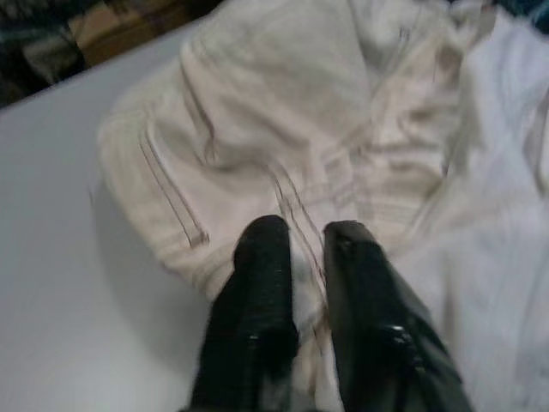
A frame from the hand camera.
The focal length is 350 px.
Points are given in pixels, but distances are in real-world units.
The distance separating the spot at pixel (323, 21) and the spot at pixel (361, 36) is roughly 1.3 inches.
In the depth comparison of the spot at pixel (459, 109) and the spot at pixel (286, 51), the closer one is the spot at pixel (459, 109).
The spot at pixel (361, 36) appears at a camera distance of 10.6 inches.
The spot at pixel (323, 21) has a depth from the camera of 10.1 inches.
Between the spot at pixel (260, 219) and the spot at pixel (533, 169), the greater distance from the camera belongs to the spot at pixel (533, 169).
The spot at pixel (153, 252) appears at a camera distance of 7.9 inches.
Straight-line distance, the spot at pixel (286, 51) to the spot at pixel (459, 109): 4.9 inches.
